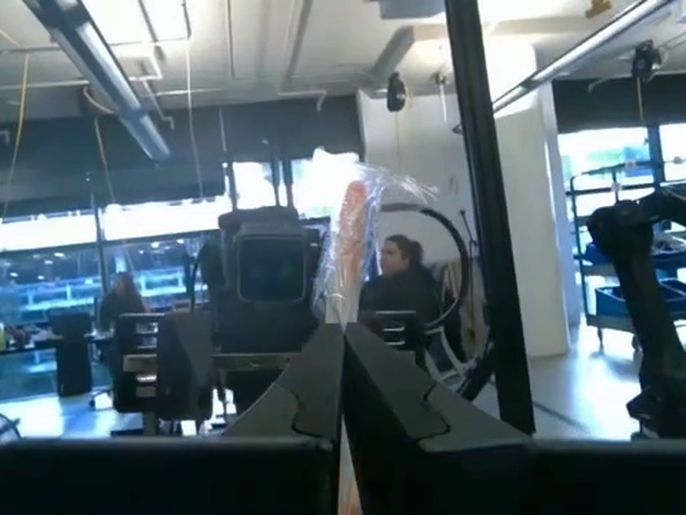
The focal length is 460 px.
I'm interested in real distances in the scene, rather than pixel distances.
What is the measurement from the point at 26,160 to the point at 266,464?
5.247m

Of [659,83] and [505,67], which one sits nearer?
[505,67]

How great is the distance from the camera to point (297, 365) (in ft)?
0.260

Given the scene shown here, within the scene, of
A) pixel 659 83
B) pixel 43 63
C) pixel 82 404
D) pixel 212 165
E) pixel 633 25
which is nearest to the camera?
pixel 633 25

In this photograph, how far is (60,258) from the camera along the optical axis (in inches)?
166.13

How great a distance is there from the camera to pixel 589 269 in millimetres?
4720

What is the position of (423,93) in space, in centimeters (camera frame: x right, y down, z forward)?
(80.6, -165.9, 477.8)

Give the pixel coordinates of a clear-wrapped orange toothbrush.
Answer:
[353,245]

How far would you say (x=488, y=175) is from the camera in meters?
0.654

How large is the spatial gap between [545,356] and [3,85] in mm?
5391

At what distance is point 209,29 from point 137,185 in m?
1.729

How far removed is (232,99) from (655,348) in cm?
442.1

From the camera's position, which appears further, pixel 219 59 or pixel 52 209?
pixel 52 209

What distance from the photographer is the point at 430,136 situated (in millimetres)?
4778

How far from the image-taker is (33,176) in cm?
420.5

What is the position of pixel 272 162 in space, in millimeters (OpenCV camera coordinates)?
(-722, -957, 4634)

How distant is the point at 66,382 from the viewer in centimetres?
388.8

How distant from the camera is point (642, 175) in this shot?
16.208 ft
